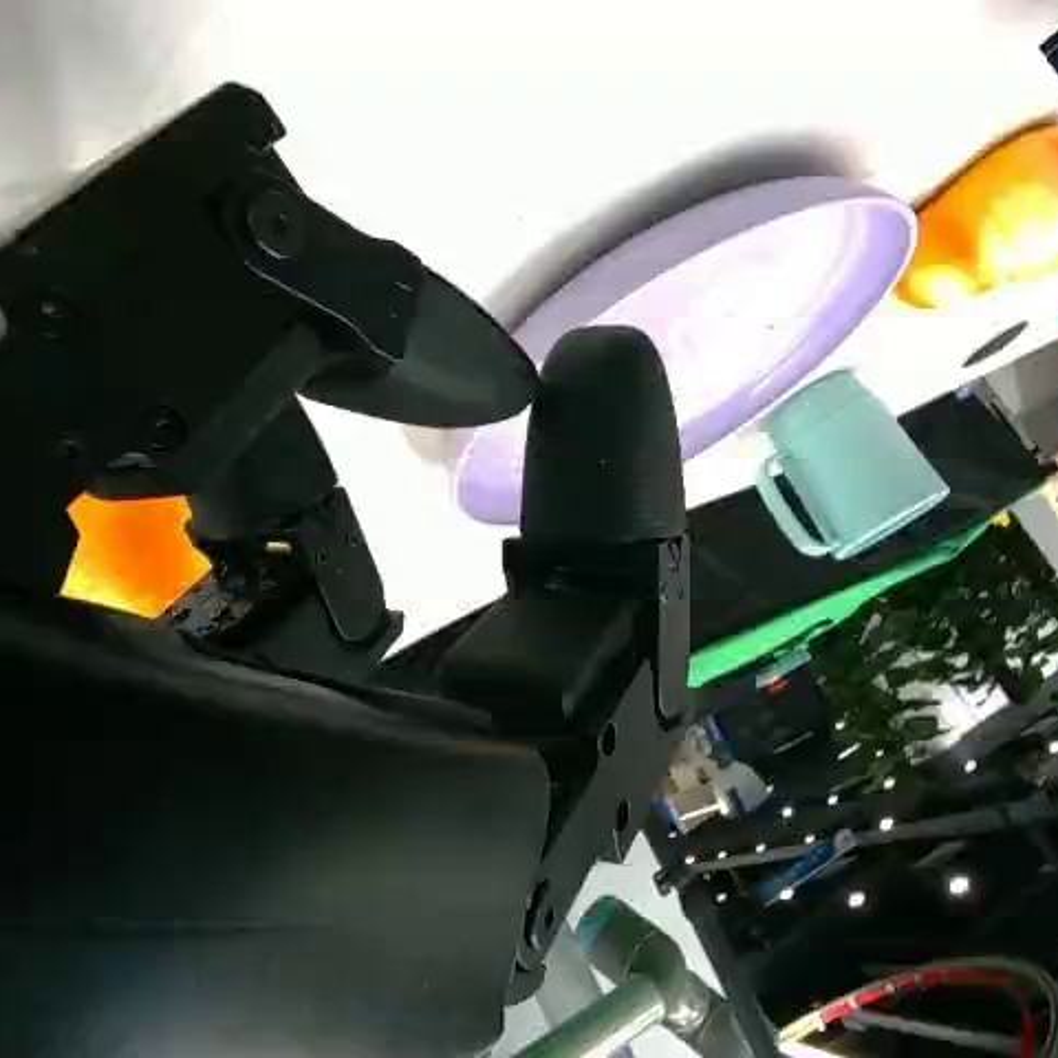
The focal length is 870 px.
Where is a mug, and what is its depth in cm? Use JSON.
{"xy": [838, 474], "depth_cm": 50.3}
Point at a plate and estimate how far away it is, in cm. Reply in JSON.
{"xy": [739, 311], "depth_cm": 34.9}
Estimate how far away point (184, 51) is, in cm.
13.5
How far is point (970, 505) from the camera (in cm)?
111.1
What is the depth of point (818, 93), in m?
0.24
